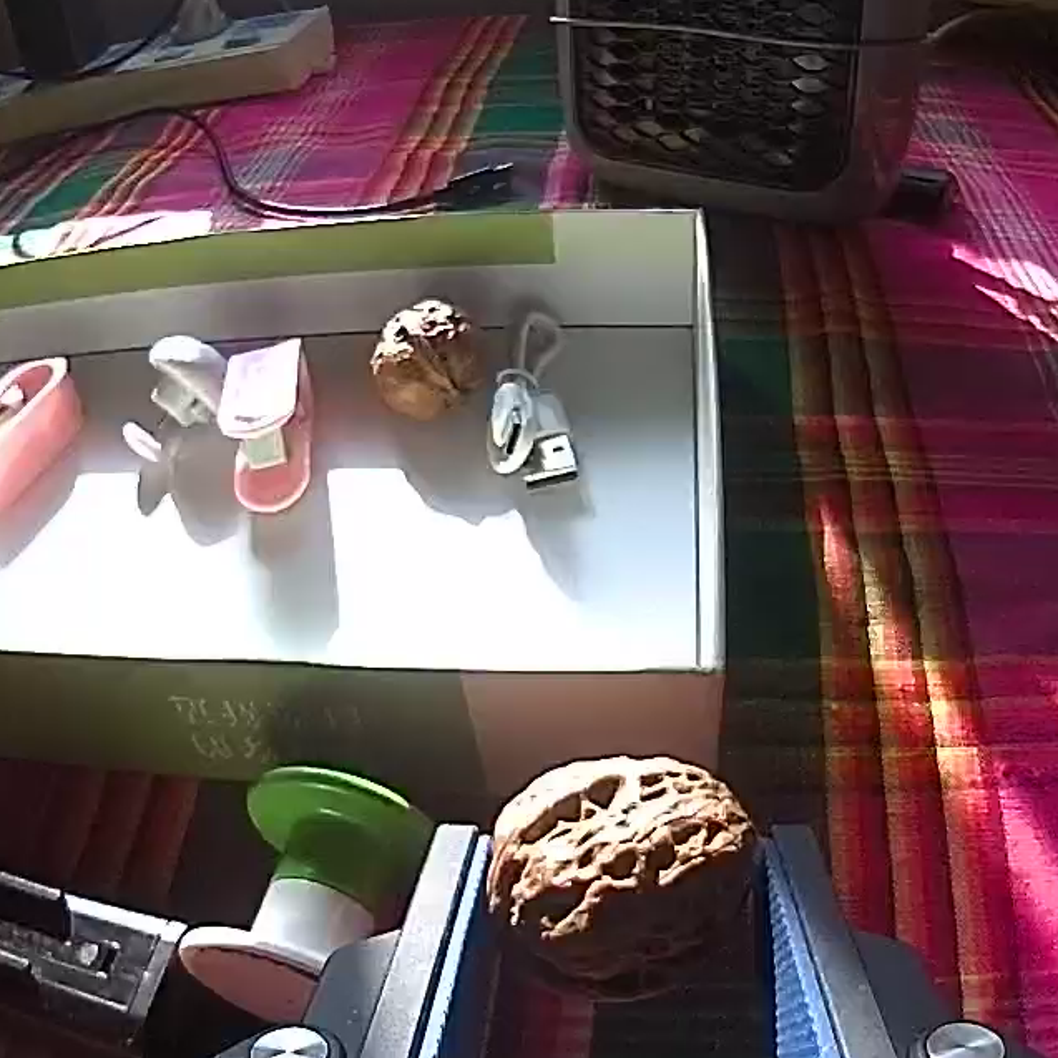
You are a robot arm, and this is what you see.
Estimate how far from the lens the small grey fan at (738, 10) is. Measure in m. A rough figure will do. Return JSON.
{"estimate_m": 0.26}
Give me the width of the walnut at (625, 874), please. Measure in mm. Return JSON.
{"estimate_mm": 29}
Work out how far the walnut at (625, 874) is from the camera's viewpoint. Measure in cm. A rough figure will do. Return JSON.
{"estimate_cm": 10}
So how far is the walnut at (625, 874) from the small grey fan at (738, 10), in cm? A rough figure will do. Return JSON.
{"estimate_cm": 25}
